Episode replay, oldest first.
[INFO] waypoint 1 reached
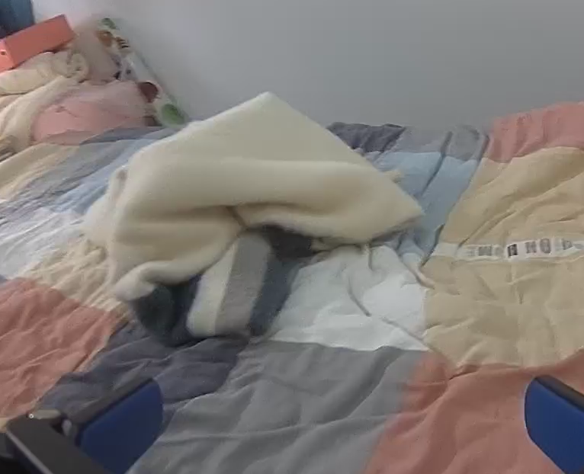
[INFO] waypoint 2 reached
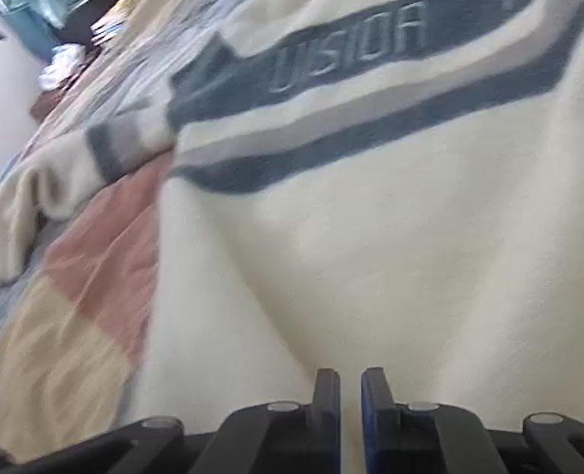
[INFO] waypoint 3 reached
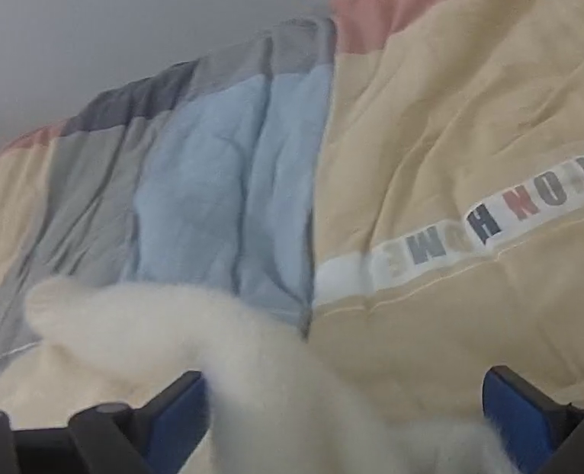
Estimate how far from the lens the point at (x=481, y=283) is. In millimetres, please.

220 millimeters, roughly.

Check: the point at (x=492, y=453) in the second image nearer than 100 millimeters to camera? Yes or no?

yes

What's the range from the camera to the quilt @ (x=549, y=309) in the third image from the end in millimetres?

Maybe 445 millimeters.

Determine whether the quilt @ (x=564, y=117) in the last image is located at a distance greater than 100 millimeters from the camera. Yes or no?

yes

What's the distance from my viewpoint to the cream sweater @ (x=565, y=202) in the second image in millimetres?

194 millimeters or so.

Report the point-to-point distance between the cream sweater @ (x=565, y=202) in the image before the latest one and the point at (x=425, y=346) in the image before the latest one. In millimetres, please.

roughly 76 millimeters

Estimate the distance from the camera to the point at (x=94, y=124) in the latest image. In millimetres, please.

About 547 millimeters from the camera.

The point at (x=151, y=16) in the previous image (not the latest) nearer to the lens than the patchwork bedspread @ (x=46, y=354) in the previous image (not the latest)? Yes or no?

no

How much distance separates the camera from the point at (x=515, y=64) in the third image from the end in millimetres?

1645 millimeters, roughly.

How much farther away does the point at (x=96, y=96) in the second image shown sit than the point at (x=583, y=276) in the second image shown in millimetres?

Depth difference is 628 millimeters.

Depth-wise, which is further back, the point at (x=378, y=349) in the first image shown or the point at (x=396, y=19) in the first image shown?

Farther: the point at (x=396, y=19) in the first image shown

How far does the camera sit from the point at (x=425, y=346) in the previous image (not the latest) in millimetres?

The camera is 209 millimeters from the point at (x=425, y=346) in the previous image (not the latest).

